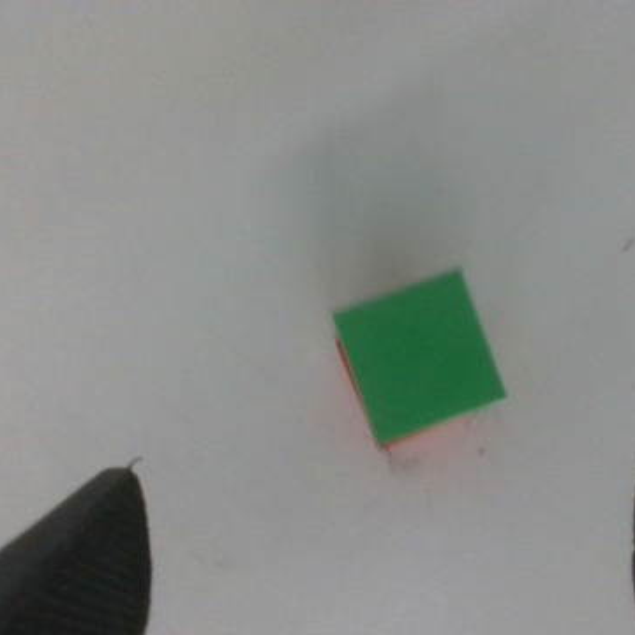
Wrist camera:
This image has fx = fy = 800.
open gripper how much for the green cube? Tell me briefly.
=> Somewhere near 4.7 centimetres.
